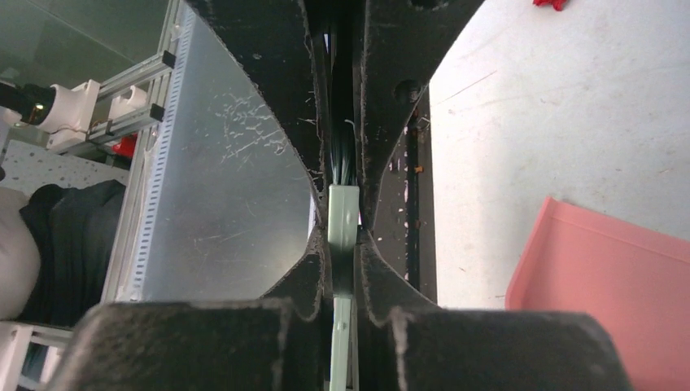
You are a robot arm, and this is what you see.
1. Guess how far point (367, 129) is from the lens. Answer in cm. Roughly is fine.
That's 10 centimeters.
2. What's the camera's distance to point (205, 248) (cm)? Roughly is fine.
Depth: 52 centimeters.
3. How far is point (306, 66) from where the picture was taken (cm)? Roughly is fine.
Roughly 8 centimeters.
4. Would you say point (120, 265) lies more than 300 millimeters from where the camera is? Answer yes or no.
yes
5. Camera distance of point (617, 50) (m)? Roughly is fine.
Approximately 0.31 meters.
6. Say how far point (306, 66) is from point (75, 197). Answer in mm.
That's roughly 917 millimeters.
